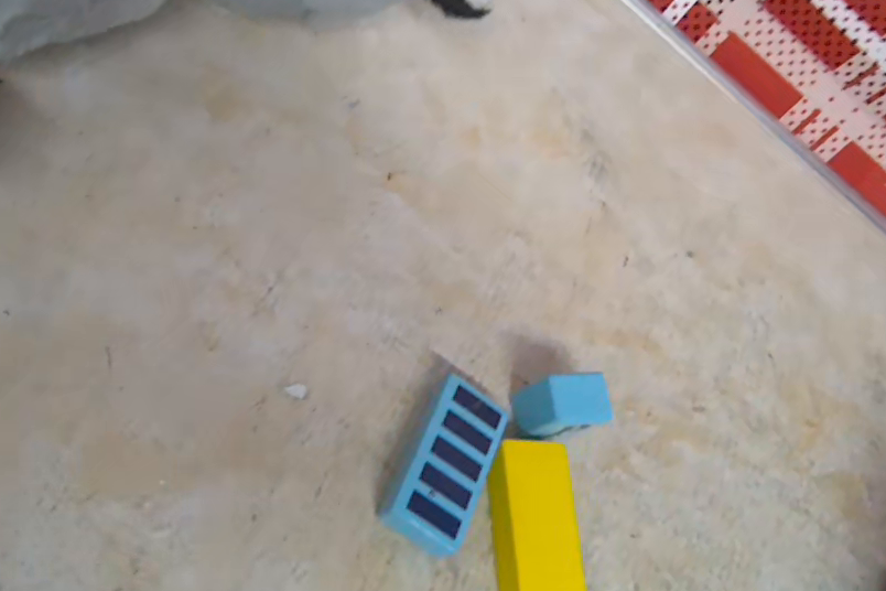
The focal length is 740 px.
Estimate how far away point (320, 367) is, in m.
0.274
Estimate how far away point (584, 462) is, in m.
0.315
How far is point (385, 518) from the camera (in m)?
0.257
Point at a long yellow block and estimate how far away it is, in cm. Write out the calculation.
Pixel: (528, 485)
Edge pixels: (493, 532), (577, 524)
Apparent span = sqrt((577 - 493)^2 + (532 - 524)^2) = 84 px
Actual span ≈ 3.3 cm
Depth = focal length * actual span / apparent span = 740 * 3.3 / 84 = 29.1 cm
